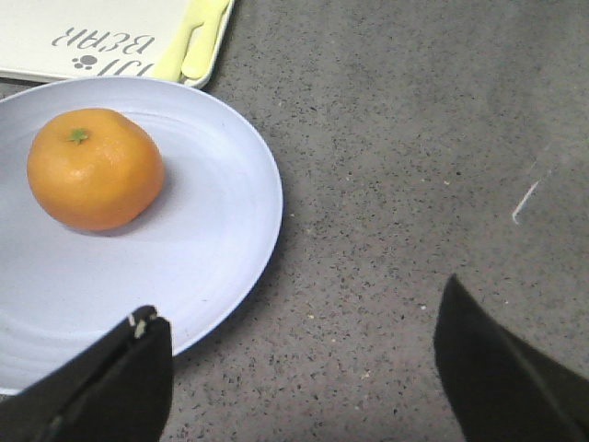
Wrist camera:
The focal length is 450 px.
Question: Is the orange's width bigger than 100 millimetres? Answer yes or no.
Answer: No.

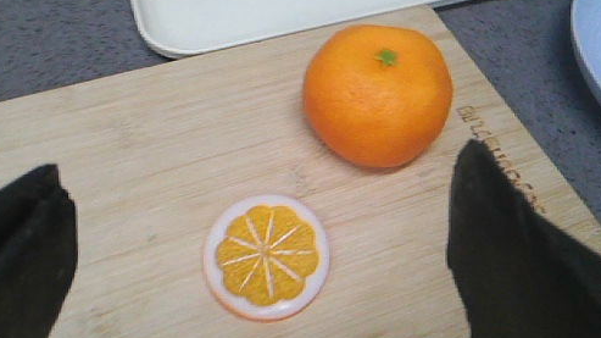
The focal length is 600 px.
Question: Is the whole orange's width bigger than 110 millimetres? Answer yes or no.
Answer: No.

